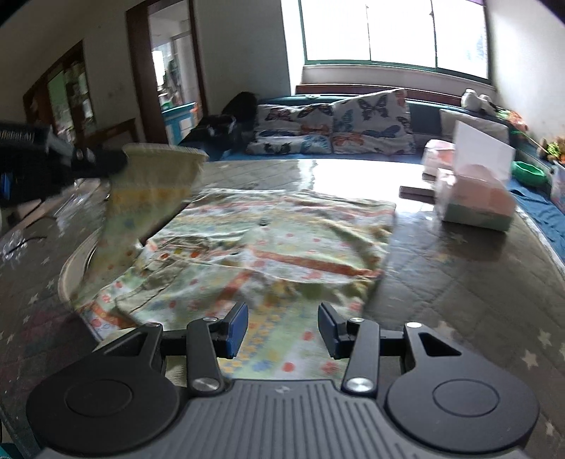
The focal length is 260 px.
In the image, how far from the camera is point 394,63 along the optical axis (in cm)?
201.9

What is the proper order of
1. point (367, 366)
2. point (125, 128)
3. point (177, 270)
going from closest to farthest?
point (367, 366) < point (177, 270) < point (125, 128)

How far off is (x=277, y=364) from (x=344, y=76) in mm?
2704

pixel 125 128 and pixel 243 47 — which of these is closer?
pixel 243 47

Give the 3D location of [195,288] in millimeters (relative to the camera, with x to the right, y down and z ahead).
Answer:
(-86, 42, 246)

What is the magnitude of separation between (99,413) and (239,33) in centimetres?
242.2

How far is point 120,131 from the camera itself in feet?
7.402

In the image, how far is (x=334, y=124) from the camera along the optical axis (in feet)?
5.605

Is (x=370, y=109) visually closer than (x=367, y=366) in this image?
No

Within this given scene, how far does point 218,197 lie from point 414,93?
84.56 inches

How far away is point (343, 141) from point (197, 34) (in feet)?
5.391

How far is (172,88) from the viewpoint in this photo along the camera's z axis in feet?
11.084

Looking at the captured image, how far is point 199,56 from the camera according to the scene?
5.935ft

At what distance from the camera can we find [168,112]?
2831 millimetres

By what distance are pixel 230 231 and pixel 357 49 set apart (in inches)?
108.33

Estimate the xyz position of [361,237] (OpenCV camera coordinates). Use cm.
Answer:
(9.3, -0.9, 30.1)

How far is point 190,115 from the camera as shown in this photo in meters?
3.373

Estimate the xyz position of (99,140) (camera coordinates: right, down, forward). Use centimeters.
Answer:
(-200.3, -114.6, 218.5)

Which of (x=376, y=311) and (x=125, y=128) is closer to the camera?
(x=376, y=311)

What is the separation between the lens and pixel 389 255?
11.26 inches

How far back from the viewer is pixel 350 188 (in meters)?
0.438

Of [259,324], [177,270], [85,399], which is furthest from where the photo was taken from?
[177,270]

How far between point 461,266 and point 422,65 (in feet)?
9.196
